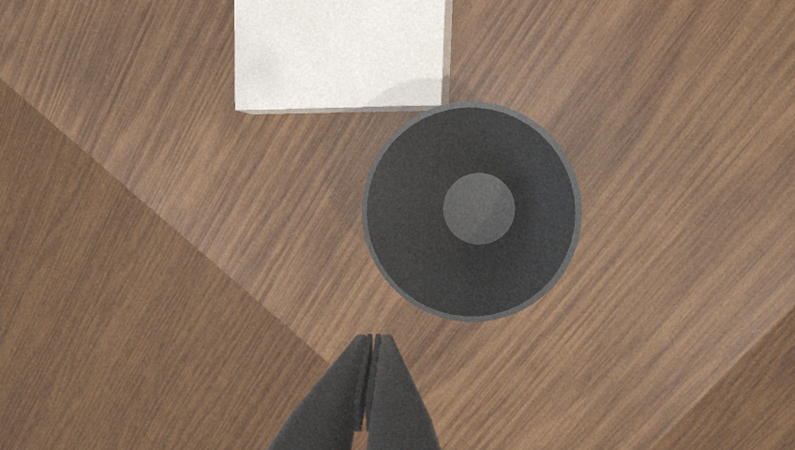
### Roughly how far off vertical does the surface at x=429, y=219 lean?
35°

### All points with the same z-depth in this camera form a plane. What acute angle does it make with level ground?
19°

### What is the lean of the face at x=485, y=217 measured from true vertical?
90°

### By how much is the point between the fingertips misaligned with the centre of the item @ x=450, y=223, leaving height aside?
3.3 cm

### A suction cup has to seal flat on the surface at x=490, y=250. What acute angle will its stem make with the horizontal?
36°

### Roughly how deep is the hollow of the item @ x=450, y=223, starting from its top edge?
4.7 cm

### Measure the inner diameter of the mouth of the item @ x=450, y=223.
10.1 cm

